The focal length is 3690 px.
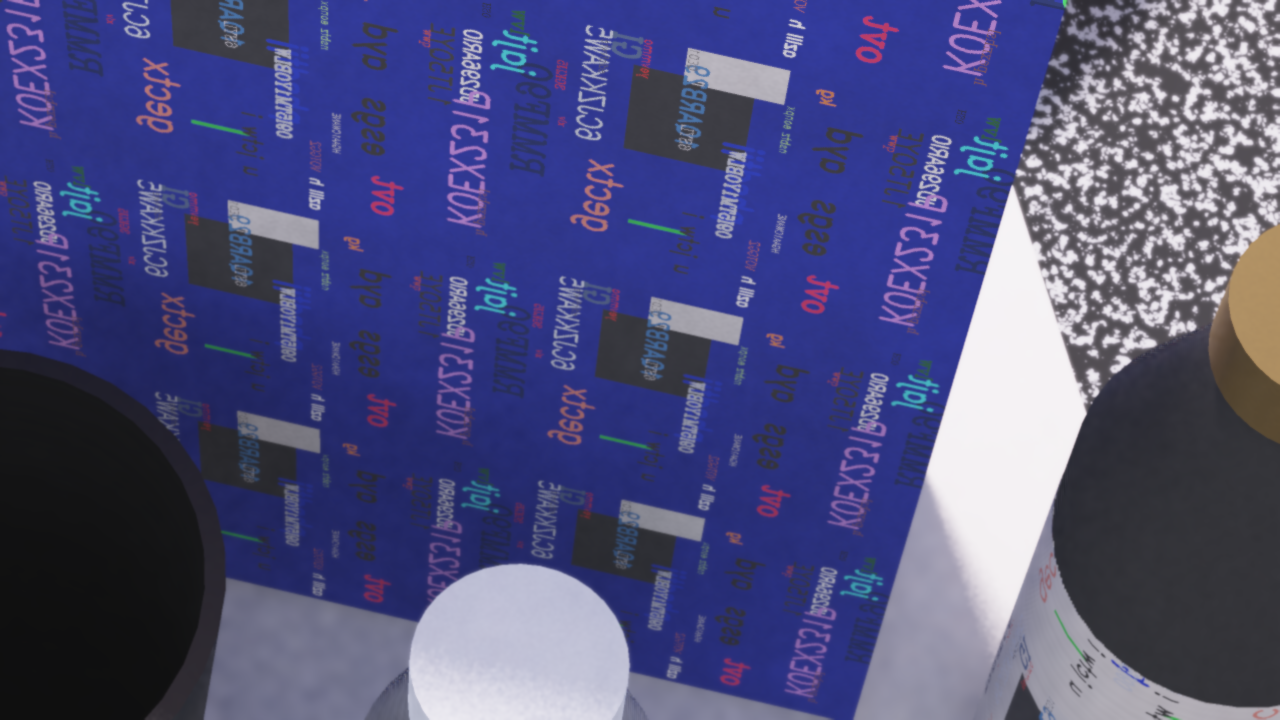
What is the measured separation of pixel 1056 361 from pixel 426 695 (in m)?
0.218

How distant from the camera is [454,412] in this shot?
22.84 inches

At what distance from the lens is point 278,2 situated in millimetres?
494

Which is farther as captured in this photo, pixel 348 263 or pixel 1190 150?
pixel 1190 150

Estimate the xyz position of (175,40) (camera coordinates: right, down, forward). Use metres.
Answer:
(-0.064, -0.044, 0.507)

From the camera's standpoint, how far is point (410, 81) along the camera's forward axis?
0.503 metres

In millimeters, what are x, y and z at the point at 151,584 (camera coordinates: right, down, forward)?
(-75, 34, 565)

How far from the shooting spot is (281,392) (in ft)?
1.926

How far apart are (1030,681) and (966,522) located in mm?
95

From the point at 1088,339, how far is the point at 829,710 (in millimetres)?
95

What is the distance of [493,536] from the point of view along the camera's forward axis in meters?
0.613

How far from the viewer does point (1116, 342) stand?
690 millimetres

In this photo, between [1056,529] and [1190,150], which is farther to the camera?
[1190,150]

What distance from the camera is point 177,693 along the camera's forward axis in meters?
0.515

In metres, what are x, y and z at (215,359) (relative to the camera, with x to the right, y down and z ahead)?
(-0.067, 0.000, 0.582)

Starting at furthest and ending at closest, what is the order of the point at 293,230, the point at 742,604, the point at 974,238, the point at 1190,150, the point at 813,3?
the point at 1190,150 > the point at 742,604 > the point at 293,230 > the point at 974,238 > the point at 813,3

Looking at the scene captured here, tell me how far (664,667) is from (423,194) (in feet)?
0.467

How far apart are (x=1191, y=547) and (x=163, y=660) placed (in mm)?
164

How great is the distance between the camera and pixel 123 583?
1.883 ft

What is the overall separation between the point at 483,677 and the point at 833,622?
0.404 feet

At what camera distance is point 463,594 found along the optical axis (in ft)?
1.667

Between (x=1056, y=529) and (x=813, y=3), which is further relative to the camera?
(x=1056, y=529)

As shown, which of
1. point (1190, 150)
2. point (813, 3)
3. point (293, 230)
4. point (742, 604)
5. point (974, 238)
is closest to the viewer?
point (813, 3)
